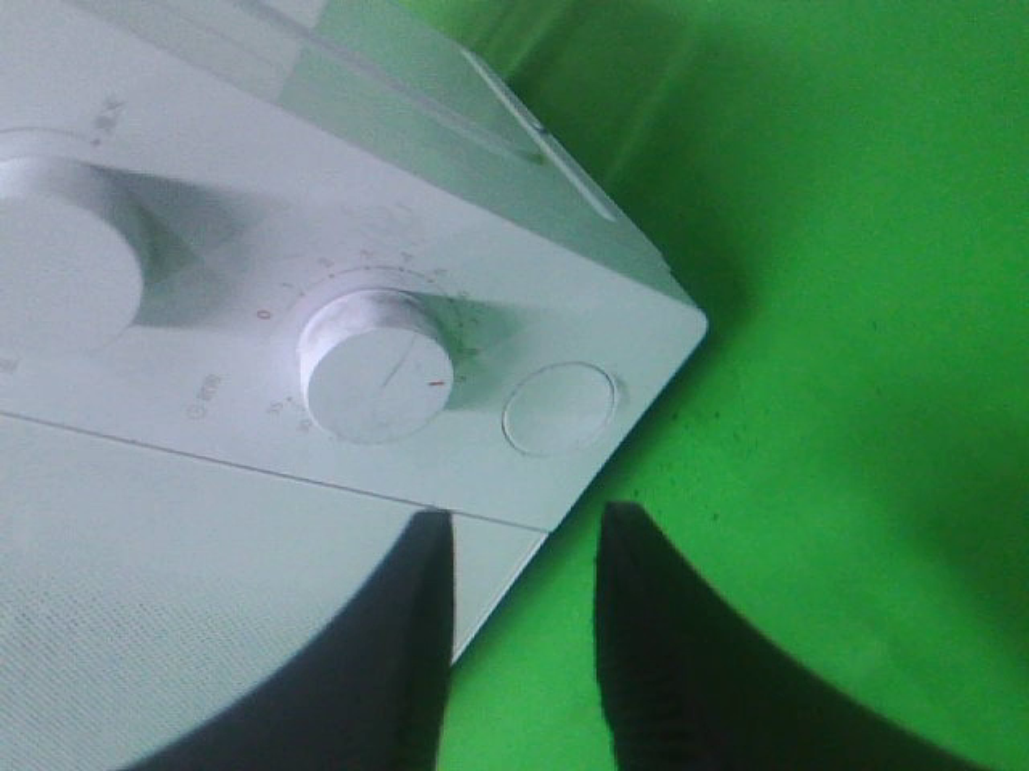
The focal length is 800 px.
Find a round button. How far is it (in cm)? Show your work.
Position in the image: (558, 410)
Edges: (504, 413), (616, 405)
Size in the image = √((616 − 504)² + (413 − 405)²) = 112 px
Actual size ≈ 3.4 cm
Depth = focal length × actual size / size in the image = 800 × 3.4 / 112 = 24.3 cm
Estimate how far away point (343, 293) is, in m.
0.194
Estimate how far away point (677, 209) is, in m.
0.291
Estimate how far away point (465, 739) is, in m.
0.281
